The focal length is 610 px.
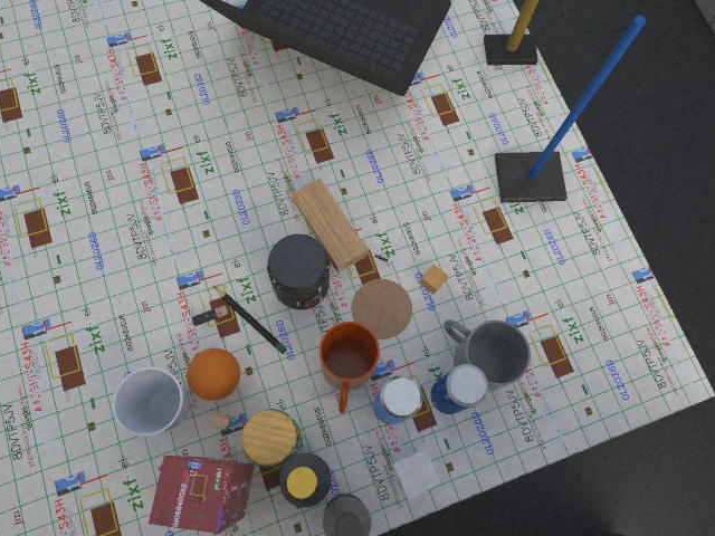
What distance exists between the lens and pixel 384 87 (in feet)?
3.330

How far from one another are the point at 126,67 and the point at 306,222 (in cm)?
40.5

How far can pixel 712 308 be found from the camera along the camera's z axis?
1.629m

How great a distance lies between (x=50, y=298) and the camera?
35.44 inches

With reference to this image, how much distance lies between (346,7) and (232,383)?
2.197 feet

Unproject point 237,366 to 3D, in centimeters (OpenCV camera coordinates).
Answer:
(-16.3, 13.5, 83.9)

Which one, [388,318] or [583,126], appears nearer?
[388,318]

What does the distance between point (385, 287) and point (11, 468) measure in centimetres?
56.4

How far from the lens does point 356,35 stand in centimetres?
104.7

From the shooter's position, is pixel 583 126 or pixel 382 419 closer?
pixel 382 419

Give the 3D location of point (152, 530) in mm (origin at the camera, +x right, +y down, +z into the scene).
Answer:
(-269, 346, 813)

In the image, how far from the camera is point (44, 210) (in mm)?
940

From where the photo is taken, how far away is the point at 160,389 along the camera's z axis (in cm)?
86.0

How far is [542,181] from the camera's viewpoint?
97.4 centimetres

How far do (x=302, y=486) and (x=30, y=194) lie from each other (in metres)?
0.642

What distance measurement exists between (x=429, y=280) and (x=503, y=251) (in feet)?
0.456

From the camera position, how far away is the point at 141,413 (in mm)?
831

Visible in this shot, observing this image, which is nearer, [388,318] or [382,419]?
[382,419]

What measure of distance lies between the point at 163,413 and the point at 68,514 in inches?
6.67

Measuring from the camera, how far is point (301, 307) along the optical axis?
891mm

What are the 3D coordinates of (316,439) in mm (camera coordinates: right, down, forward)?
(-57, 240, 855)
